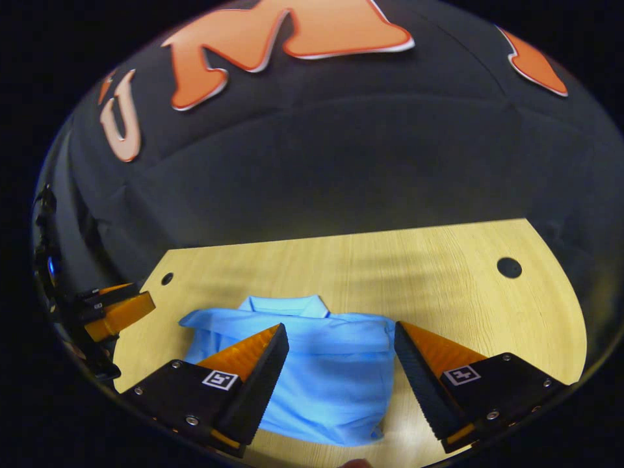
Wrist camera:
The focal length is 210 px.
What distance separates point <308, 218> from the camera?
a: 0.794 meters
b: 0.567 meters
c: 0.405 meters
c: 0.405 meters
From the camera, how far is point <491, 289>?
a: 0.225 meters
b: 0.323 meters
a: 0.225 meters
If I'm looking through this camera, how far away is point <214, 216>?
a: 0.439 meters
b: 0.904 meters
a: 0.439 meters
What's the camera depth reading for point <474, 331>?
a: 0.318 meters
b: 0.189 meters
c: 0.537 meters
b: 0.189 meters
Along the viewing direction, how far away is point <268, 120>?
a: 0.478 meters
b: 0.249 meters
b: 0.249 meters
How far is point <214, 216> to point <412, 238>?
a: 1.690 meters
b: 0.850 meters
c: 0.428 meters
c: 0.428 meters
